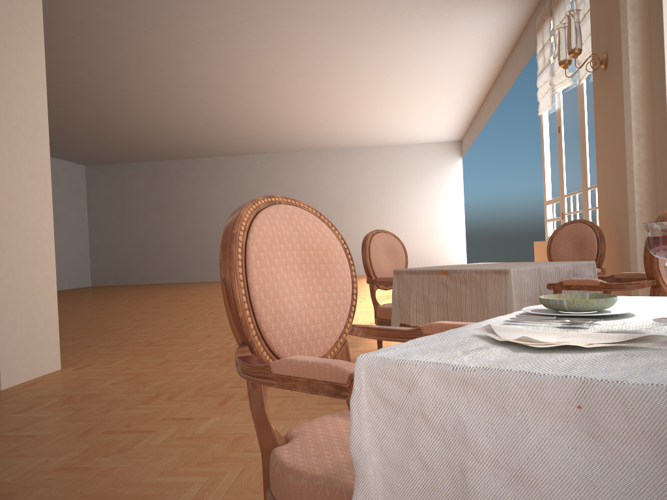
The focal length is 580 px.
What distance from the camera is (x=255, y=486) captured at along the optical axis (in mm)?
1986

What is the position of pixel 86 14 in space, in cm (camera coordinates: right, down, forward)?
(-319, -313, 747)

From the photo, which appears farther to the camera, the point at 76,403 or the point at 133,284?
the point at 133,284

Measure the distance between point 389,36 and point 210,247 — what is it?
11.4 meters

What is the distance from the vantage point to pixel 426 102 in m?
12.8

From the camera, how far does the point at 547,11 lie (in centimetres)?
683

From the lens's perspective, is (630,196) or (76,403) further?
(630,196)

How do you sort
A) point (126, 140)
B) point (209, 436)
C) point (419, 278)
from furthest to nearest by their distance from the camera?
1. point (126, 140)
2. point (419, 278)
3. point (209, 436)

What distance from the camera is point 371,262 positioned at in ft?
12.4

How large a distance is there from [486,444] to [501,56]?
10390 mm

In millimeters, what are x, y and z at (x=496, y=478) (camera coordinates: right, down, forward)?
(153, 209, 544)

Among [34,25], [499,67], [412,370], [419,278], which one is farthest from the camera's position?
[499,67]

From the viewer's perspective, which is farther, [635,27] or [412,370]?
[635,27]

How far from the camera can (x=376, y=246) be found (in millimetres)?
3837

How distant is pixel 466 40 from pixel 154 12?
4679mm

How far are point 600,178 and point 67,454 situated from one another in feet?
11.8

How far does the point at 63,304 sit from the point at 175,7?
21.6ft

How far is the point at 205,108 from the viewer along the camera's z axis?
40.8ft

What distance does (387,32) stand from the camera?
8.58m

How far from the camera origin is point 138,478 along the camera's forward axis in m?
2.11

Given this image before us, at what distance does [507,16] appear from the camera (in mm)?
8173

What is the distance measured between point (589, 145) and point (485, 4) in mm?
3090

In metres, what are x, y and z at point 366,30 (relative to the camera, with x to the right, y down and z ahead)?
(0.48, -3.31, 8.46)
